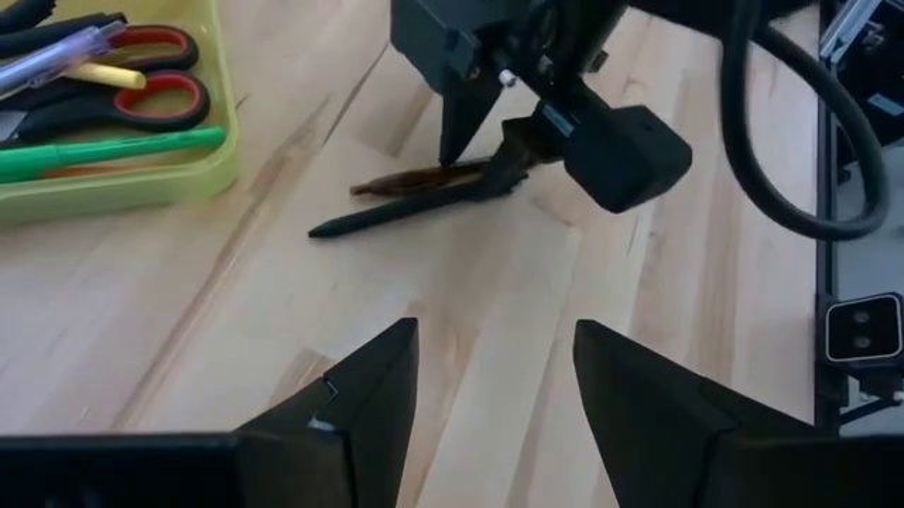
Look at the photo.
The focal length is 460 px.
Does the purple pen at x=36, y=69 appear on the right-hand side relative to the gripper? no
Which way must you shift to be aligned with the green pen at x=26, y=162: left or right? left
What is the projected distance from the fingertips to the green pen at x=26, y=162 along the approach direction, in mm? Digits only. 115
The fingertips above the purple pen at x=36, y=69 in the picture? no
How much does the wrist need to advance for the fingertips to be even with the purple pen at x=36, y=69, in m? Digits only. 0.146
